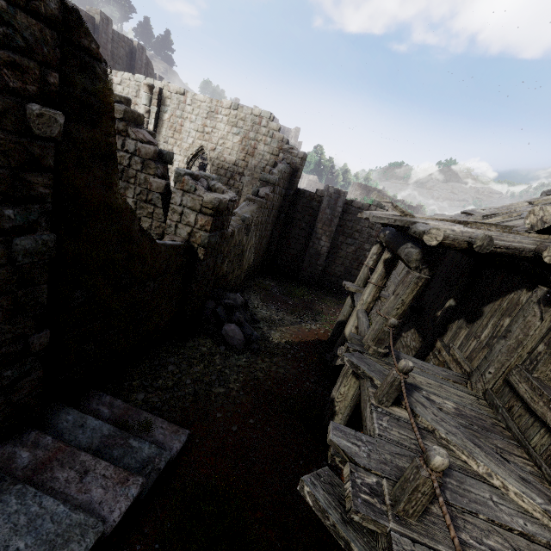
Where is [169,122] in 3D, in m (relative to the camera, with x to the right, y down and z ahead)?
(-6.71, -9.64, 17.38)

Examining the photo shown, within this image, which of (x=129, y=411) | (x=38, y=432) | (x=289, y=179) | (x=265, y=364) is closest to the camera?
(x=38, y=432)

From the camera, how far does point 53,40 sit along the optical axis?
285cm

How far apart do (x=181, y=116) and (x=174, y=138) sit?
4.38ft

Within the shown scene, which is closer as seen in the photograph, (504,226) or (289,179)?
(504,226)

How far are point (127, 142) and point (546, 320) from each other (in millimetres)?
10523

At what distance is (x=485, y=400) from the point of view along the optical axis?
5.08 metres

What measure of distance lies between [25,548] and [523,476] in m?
5.61

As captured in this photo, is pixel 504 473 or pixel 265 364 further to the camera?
pixel 265 364

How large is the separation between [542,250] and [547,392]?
2.19m

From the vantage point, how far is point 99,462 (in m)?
3.94

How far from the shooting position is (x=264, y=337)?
998 centimetres

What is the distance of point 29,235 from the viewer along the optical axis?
3.27m

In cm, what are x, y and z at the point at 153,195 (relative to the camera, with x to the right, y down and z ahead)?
(-360, -236, 815)

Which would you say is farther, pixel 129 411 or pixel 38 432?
pixel 129 411

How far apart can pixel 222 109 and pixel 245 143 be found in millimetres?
2368

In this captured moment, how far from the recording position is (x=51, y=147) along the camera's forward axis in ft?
10.4

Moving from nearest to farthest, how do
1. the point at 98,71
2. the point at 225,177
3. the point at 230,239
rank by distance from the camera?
the point at 98,71 → the point at 230,239 → the point at 225,177

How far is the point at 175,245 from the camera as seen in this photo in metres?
6.85

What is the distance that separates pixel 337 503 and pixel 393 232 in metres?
6.39

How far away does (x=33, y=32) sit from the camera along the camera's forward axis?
8.75 ft

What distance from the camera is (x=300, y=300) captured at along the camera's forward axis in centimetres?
1503

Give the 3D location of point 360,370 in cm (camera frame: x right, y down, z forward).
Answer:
(149, 167, 483)
